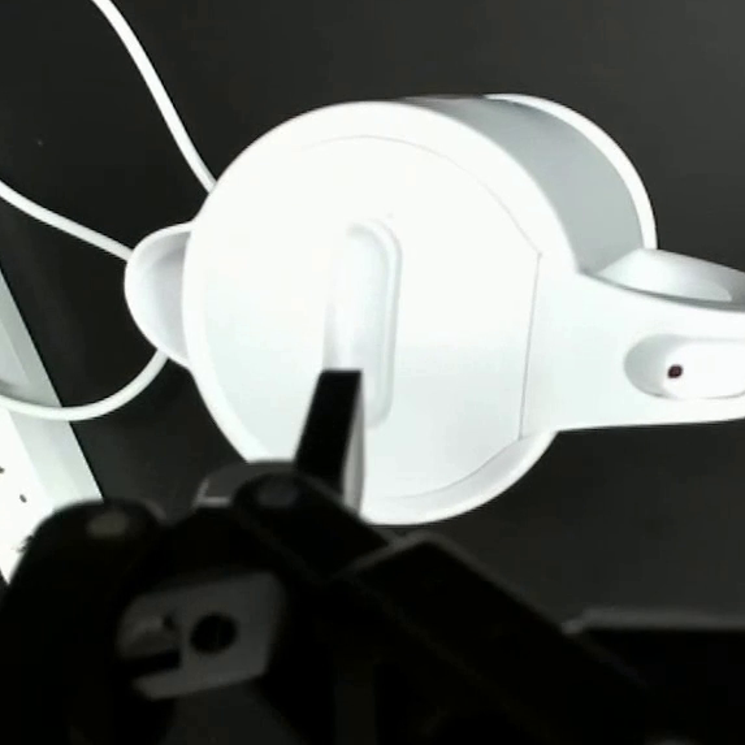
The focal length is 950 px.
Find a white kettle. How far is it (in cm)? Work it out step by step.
Position in the image: (416, 246)
Edge pixels: (392, 101), (519, 475)
Size in the image = √((519 - 392)² + (475 - 101)²) = 395 px
Actual size ≈ 10.8 cm
Depth = focal length × actual size / size in the image = 950 × 10.8 / 395 = 26.0 cm
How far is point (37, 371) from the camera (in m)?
0.520
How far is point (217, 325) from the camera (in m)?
0.282
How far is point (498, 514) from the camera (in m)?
0.465
